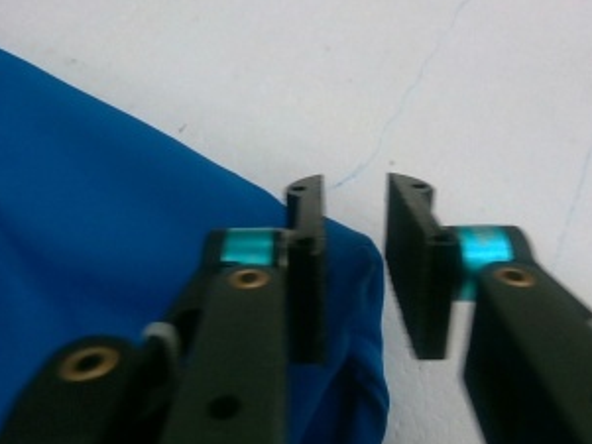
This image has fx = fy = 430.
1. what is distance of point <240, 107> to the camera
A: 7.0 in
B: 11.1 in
A
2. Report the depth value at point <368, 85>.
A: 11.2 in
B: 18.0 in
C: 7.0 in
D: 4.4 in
C
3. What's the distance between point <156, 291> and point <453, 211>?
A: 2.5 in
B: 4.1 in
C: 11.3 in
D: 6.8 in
B
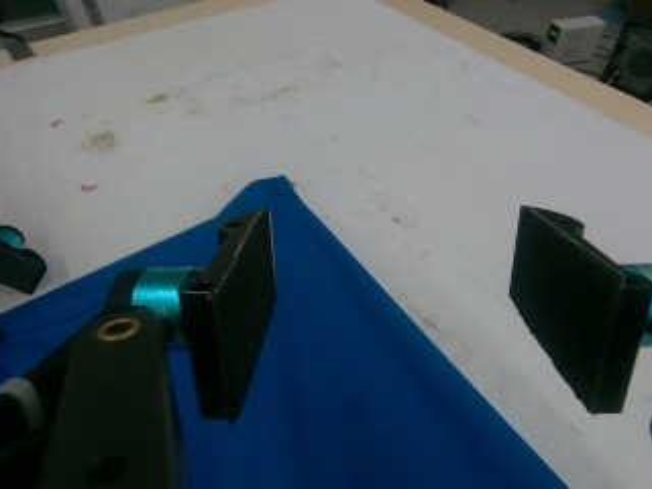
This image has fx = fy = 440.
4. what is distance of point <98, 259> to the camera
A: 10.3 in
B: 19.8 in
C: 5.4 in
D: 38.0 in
A
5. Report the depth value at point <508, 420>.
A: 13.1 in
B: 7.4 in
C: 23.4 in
B
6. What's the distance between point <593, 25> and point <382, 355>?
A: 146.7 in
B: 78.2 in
B
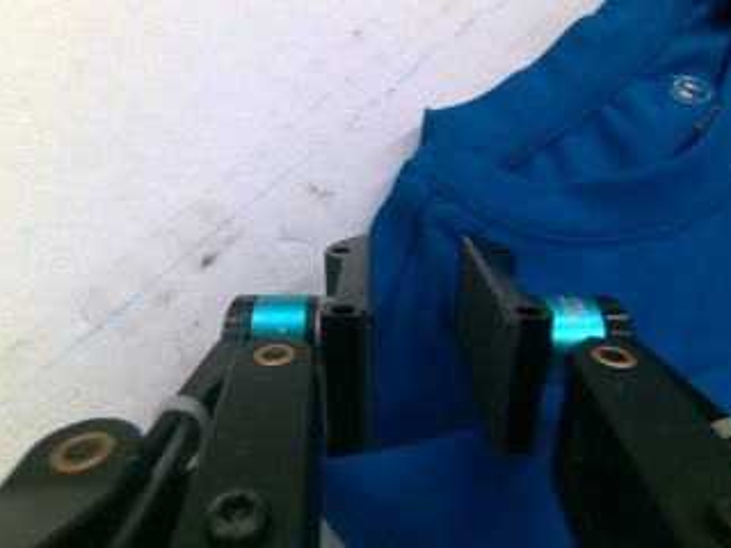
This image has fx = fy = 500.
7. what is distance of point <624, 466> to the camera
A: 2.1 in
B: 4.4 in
A
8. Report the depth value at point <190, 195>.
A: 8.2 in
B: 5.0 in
B
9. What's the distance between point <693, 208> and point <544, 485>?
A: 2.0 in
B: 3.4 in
B
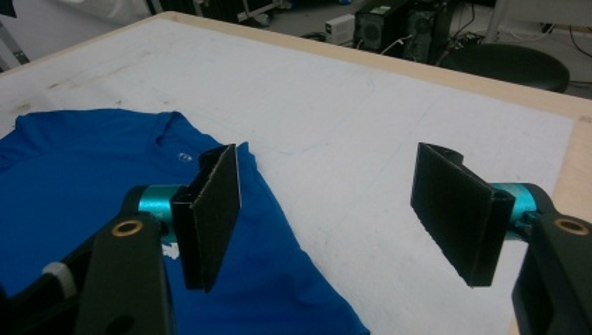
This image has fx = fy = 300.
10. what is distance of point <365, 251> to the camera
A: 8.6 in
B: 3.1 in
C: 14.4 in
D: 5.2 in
A
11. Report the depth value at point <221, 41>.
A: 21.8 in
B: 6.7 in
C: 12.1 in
A
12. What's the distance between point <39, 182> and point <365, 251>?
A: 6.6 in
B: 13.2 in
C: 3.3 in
B
